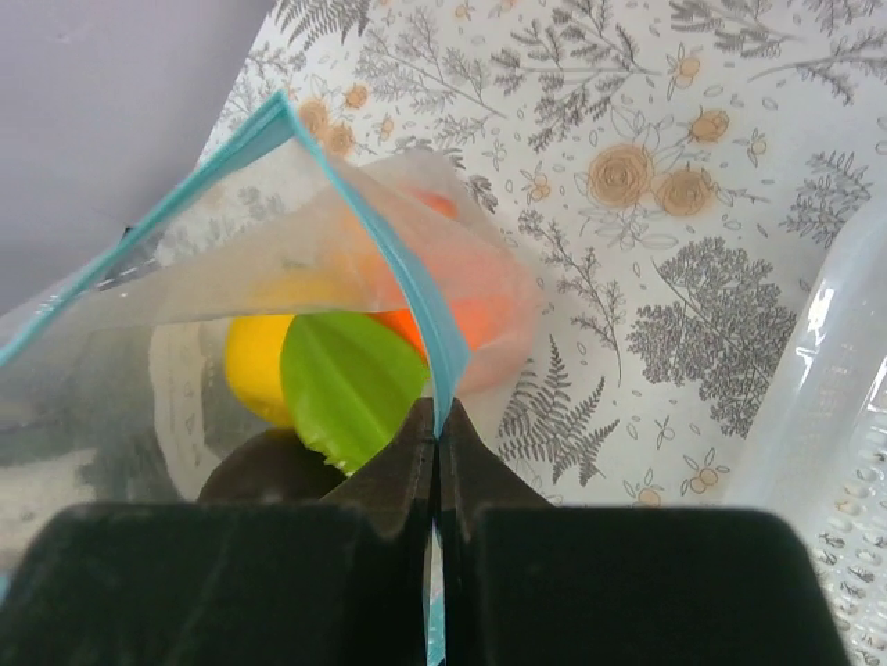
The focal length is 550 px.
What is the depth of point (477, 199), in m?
0.39
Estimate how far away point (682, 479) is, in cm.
31.7
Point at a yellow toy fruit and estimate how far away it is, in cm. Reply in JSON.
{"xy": [254, 346], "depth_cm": 24.4}
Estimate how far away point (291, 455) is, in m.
0.23
